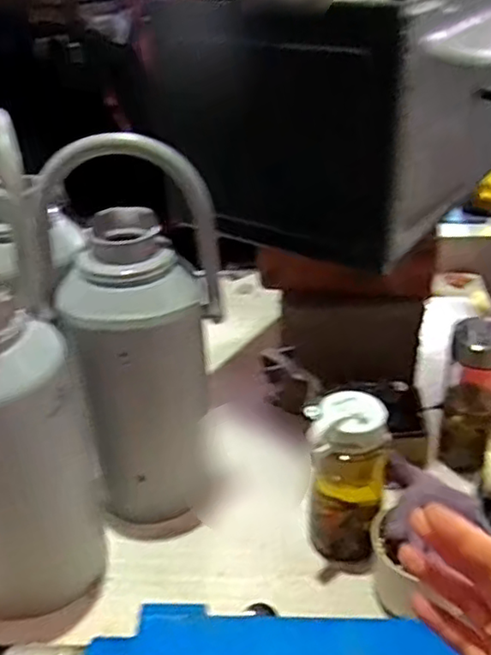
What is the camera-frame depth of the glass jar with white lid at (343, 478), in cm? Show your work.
Opposite edges: (349, 390), (349, 565)
Physical size across the view ≈ 19.1 cm
Size in pixels = 565 - 390 = 175 px
Focal length ≈ 650 px
Distance = focal length * physical size / size in pixels = 650 * 19.1 / 175 = 70.9 cm
